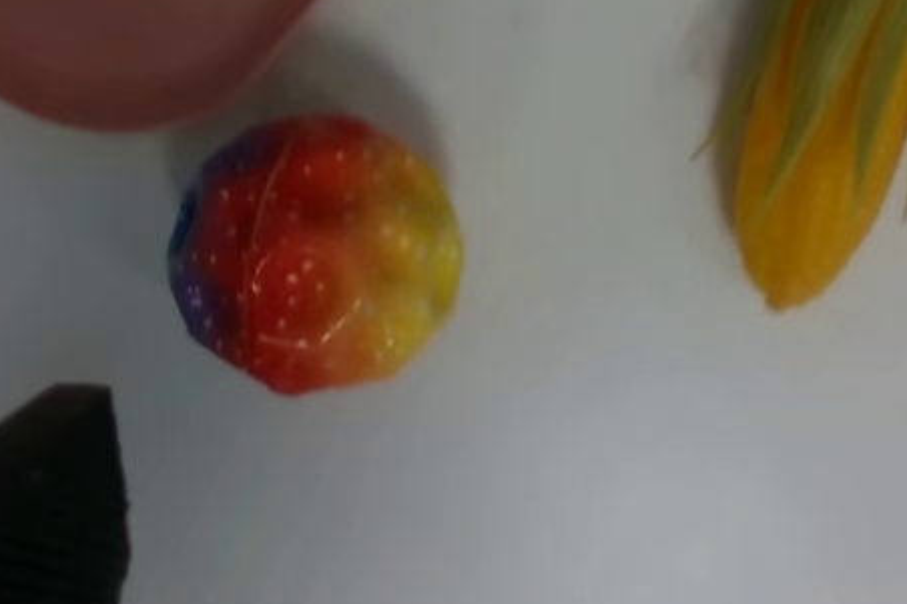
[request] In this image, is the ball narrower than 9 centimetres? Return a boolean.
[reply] True
